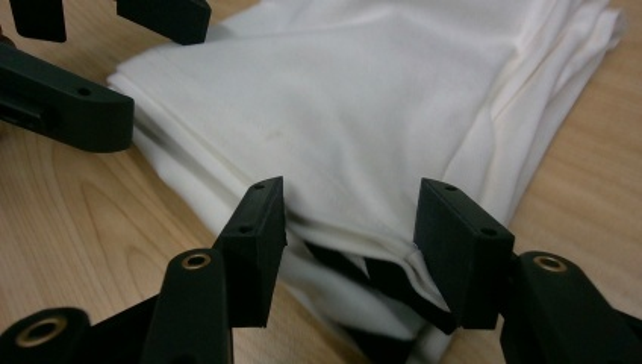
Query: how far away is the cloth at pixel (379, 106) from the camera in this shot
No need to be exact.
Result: Roughly 13 cm
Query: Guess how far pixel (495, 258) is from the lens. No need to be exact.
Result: Roughly 7 cm
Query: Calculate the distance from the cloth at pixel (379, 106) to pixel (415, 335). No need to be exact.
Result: Roughly 8 cm
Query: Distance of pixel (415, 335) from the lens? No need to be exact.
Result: Roughly 8 cm
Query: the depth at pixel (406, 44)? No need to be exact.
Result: Roughly 15 cm
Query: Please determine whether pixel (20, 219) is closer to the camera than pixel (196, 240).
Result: No
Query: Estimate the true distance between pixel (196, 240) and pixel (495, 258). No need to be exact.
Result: Roughly 11 cm
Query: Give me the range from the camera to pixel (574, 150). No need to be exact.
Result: Roughly 13 cm
